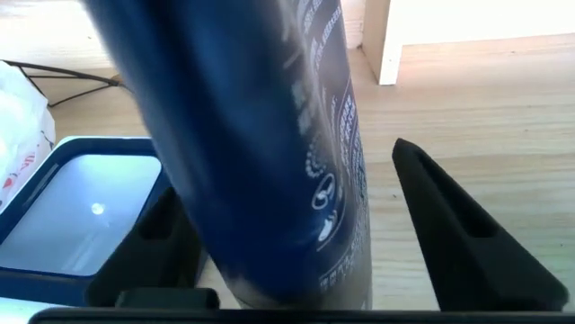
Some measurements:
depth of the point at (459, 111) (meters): 0.278
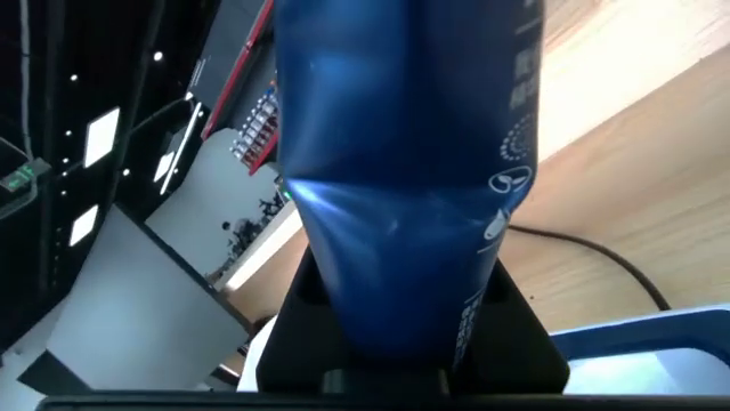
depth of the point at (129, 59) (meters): 2.993
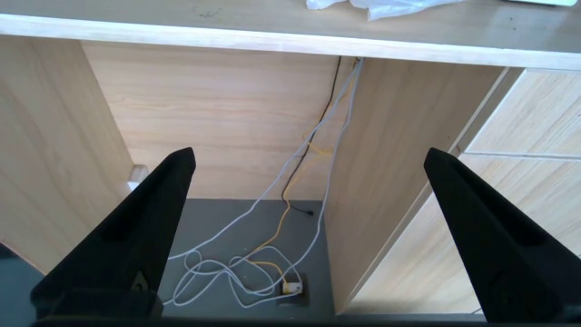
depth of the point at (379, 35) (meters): 0.252
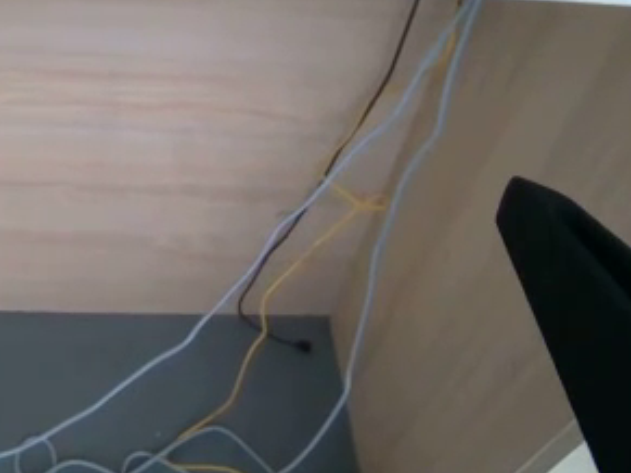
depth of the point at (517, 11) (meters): 0.822
